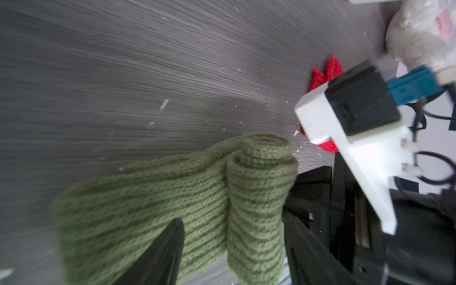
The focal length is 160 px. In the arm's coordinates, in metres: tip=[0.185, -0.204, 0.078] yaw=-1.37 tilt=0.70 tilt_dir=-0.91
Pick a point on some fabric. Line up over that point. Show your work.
Fabric: pixel (224, 187)
Where the gripper would land: (204, 202)
Offset right in the image ≈ 0.017 m
Offset up in the image ≈ 0.007 m
Image right, in the arm's axes = (cos(yaw), sin(yaw)) = (cos(-1.37), sin(-1.37)) = (0.199, -0.980)
Image up, in the arm's axes = (-sin(yaw), cos(yaw)) = (0.980, 0.199)
Move = offset right · image right + offset up · image up = 0.017 · (0.199, -0.980) + 0.007 · (0.980, 0.199) = (0.010, -0.015) m
New position = tip + move = (0.185, -0.204) + (0.010, -0.015) = (0.195, -0.219) m
Distance to move = √(0.010² + (-0.015)²) = 0.018 m
Lined up to begin with (within 0.02 m)? 0.018 < 0.02, so yes
